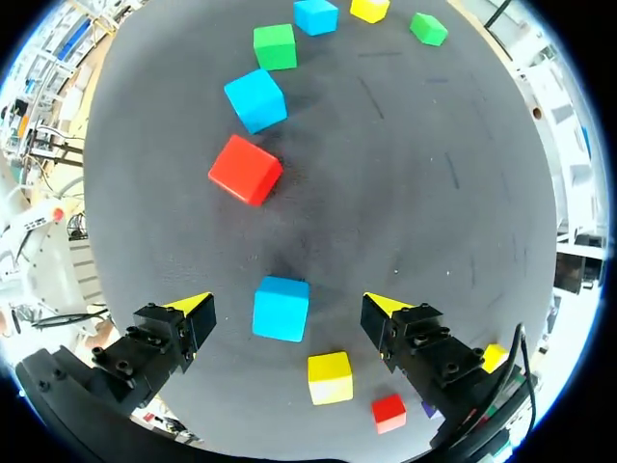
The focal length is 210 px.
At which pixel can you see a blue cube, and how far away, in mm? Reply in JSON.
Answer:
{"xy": [281, 310], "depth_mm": 102}

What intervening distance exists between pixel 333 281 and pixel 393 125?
0.122m

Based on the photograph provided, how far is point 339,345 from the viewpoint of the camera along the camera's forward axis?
0.133m

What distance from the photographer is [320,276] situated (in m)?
0.133

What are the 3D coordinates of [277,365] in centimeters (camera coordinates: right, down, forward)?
(-1.5, 11.4, 13.7)

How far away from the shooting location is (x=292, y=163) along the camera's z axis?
5.20 inches

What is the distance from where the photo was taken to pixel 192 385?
5.70 inches

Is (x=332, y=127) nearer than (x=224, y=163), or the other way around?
(x=224, y=163)

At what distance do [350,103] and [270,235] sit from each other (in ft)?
0.370

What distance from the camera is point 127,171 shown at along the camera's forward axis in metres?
0.142

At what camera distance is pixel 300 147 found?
0.431ft

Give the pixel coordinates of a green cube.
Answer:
(275, 45)

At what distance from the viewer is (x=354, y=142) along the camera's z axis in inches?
5.08

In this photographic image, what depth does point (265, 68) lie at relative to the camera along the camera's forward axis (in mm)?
127

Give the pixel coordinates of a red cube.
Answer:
[388,413]

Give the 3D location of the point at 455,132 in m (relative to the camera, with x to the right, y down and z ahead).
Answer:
(0.139, -0.080, 0.122)

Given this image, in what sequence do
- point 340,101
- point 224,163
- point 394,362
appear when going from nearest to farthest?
1. point 394,362
2. point 224,163
3. point 340,101

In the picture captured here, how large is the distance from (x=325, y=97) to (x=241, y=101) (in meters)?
0.064

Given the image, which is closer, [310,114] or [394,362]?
[394,362]

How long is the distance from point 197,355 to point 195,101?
0.225 metres

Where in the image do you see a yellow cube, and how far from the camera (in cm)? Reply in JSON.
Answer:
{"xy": [330, 377], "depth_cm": 10.6}
